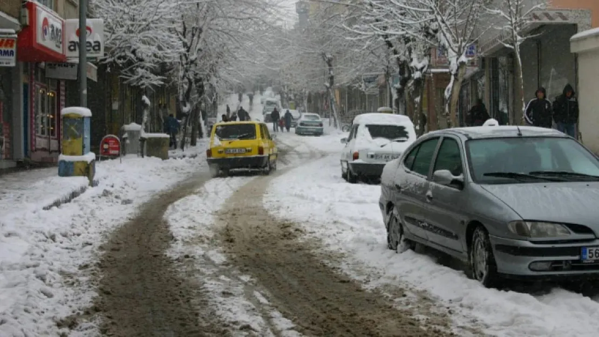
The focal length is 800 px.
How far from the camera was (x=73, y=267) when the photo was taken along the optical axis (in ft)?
27.9

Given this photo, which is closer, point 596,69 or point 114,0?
point 596,69

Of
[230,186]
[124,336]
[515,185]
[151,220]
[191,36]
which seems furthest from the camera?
[191,36]

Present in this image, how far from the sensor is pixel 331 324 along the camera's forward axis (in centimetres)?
606

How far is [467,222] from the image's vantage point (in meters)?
7.20

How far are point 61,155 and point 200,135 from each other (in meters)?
35.9

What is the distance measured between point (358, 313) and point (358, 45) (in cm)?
3082

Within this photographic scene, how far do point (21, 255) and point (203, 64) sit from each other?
1226 inches

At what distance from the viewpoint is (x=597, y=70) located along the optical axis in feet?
65.5

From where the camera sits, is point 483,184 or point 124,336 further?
point 483,184

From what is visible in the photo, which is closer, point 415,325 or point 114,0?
point 415,325

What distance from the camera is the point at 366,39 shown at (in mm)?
32188

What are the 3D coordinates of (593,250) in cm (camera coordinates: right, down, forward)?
(236, 66, 638)

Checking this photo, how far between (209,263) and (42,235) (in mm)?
2637

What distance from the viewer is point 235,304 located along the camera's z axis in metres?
6.69

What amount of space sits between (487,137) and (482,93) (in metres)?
28.0

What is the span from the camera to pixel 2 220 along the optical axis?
10.7 m

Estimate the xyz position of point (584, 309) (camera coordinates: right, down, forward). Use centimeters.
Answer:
(217, 107, 605)

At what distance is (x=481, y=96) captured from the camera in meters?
35.5

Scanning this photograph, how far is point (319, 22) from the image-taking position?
4112 cm

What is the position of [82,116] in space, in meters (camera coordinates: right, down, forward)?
(-4.85, -1.16, 17.81)

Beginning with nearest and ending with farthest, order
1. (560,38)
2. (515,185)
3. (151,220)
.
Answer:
(515,185), (151,220), (560,38)

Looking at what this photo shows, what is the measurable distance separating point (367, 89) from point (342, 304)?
2229 inches
